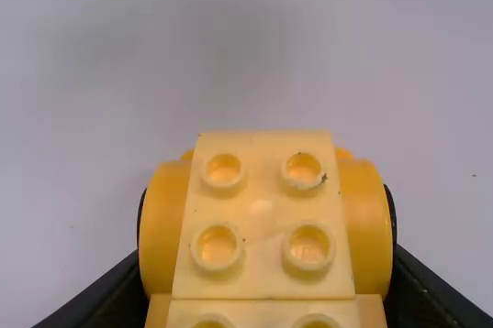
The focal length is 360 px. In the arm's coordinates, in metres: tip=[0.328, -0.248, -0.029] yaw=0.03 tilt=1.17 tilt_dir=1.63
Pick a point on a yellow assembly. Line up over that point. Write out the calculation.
Yellow assembly: at (262, 234)
Spot straight below the gripper: (266, 266)
Offset right in the image ≈ 0.002 m
Offset up in the image ≈ -0.007 m (measured parallel to the ground, though from here the point appears above the landing spot)
Image right, in the arm's axes = (cos(yaw), sin(yaw)) = (cos(0.03), sin(0.03)) = (1.000, 0.030)
Image up, in the arm's axes = (-sin(yaw), cos(yaw)) = (-0.030, 1.000)
Move = offset right * image right + offset up * image up = 0.002 * (1.000, 0.030) + (-0.007) * (-0.030, 1.000) = (0.002, -0.007) m
Target = tip + move = (0.328, -0.248) + (0.002, -0.007) = (0.330, -0.255) m
Distance to move = sqrt(0.002^2 + (-0.007)^2) = 0.007 m
Lined up before moving (within 0.02 m)? 0.007 < 0.02, so yes
